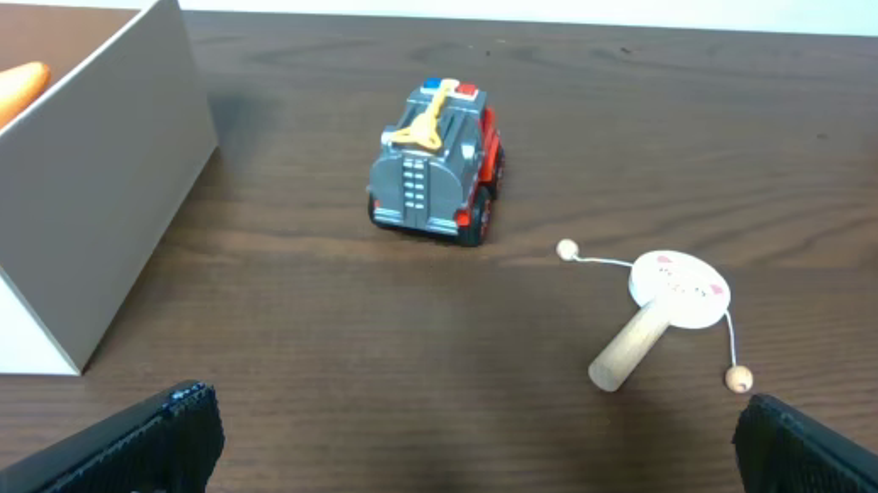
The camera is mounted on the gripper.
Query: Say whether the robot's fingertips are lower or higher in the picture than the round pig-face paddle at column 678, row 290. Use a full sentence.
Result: In the picture, the robot's fingertips appear lower than the round pig-face paddle at column 678, row 290.
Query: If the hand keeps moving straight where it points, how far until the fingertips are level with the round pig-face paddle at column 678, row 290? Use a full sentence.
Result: The gripper's remaining advance to be level with the round pig-face paddle at column 678, row 290 is 6.5 inches.
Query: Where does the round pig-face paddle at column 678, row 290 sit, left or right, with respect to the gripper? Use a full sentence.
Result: The lateral correction needed for the round pig-face paddle at column 678, row 290 is to the right.
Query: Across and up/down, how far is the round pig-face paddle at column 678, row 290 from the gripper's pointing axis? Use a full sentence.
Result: It's 4.0 inches right and 2.7 inches down in the gripper's frame.
